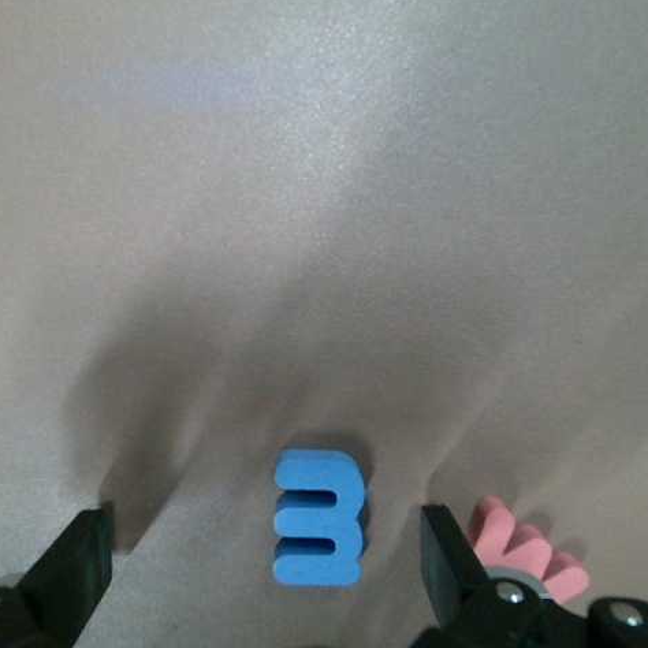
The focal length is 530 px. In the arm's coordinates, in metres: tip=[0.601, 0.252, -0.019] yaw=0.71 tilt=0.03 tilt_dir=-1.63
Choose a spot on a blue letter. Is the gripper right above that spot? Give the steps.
Blue letter: pixel (317, 520)
Spot straight below the gripper: (266, 514)
Error right in the picture: about 0.016 m
Error up in the picture: about 0.009 m
Picture right, in the arm's axes = (cos(yaw), sin(yaw)) = (cos(0.71), sin(0.71)) = (0.758, 0.652)
Picture up, in the arm's axes = (-sin(yaw), cos(yaw)) = (-0.652, 0.758)
Move = error right * picture right + error up * picture up = 0.016 * (0.758, 0.652) + 0.009 * (-0.652, 0.758) = (0.006, 0.017) m
Target = tip + move = (0.601, 0.252) + (0.006, 0.017) = (0.607, 0.269) m
Length of the move = sqrt(0.006^2 + 0.017^2) = 0.018 m
Lined up (within 0.02 m)? 0.018 < 0.02, so yes
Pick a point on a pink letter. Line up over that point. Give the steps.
Pink letter: pixel (522, 546)
Spot straight below the gripper: (266, 514)
Error right in the picture: about 0.072 m
Error up in the picture: about 0.000 m
Picture right, in the arm's axes = (cos(yaw), sin(yaw)) = (cos(0.71), sin(0.71)) = (0.758, 0.652)
Picture up, in the arm's axes = (-sin(yaw), cos(yaw)) = (-0.652, 0.758)
Move = error right * picture right + error up * picture up = 0.072 * (0.758, 0.652) + 0.000 * (-0.652, 0.758) = (0.055, 0.047) m
Target = tip + move = (0.601, 0.252) + (0.055, 0.047) = (0.656, 0.299) m
Length of the move = sqrt(0.055^2 + 0.047^2) = 0.072 m
Lined up already (within 0.02 m)? 0.072 >= 0.02, so no
